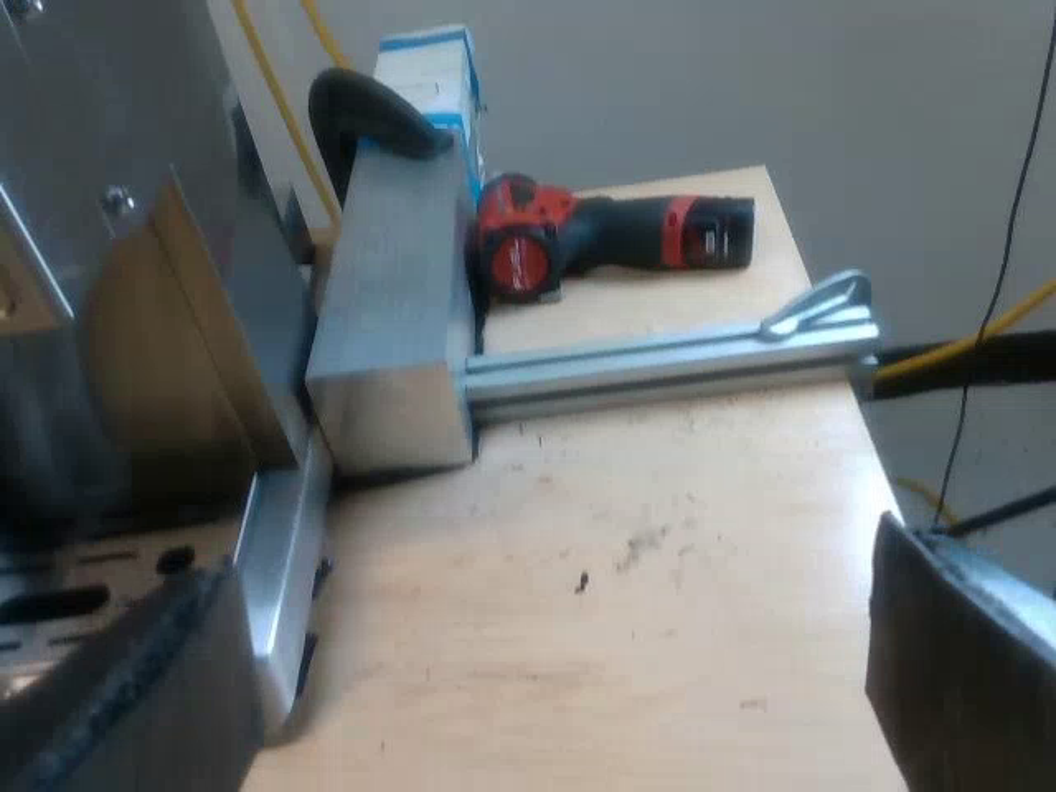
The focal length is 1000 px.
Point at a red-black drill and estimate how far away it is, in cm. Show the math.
Location: (540, 231)
Endpoints: (477, 234), (750, 259)
Span in pixels = √((750 − 477)² + (259 − 234)²) = 274 px
Actual span ≈ 18.6 cm
Depth = focal length × actual span ÷ span in pixels = 1000 × 18.6 ÷ 274 = 67.9 cm
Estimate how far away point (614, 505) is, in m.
0.543
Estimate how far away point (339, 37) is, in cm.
119.1
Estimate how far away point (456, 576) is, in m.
0.522
